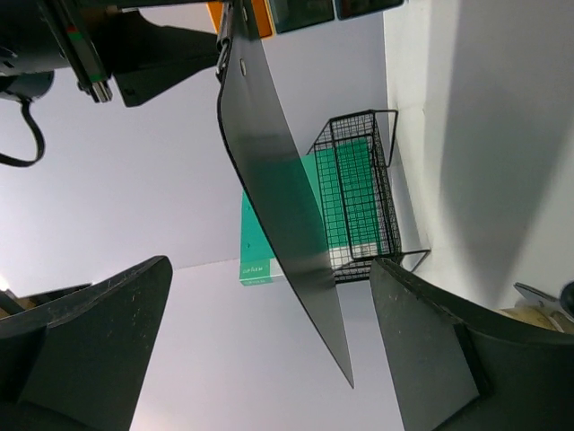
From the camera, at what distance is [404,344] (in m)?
0.108

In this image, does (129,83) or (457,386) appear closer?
(457,386)

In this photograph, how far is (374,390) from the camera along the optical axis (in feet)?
2.250

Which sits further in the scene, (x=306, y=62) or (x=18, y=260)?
(x=18, y=260)

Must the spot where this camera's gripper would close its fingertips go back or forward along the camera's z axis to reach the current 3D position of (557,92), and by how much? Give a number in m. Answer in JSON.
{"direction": "forward", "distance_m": 0.020}

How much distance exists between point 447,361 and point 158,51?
8.37 inches

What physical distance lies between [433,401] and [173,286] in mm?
1024

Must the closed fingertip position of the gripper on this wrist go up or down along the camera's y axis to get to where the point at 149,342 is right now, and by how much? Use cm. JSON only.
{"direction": "down", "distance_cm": 2.7}

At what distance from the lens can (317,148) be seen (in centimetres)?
69.2

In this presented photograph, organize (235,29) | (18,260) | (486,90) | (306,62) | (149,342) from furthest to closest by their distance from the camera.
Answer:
(18,260)
(306,62)
(486,90)
(235,29)
(149,342)

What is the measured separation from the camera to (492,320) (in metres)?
0.078

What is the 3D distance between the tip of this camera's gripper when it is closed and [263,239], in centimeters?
60.0

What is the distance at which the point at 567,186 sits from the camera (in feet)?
0.571

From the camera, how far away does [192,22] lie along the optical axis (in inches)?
24.84

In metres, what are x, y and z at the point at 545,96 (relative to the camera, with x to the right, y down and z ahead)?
(0.136, -0.064, 0.179)

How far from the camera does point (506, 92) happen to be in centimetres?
21.9

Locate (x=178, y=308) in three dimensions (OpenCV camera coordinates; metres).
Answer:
(-0.289, 0.241, 0.968)

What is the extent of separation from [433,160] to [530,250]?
0.223 m

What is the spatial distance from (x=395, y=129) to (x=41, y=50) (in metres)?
0.570

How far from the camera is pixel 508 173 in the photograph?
0.233 metres

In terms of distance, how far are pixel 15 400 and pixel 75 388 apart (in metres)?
0.018

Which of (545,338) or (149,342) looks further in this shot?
(149,342)

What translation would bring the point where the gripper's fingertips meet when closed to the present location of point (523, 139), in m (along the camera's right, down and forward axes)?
(0.149, -0.066, 0.058)

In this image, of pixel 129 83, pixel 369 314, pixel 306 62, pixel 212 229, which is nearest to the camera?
pixel 129 83

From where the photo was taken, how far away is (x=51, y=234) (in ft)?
3.232

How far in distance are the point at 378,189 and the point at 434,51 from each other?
302 millimetres

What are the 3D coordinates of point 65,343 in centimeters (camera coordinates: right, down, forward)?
(-4.9, 2.8, 7.9)
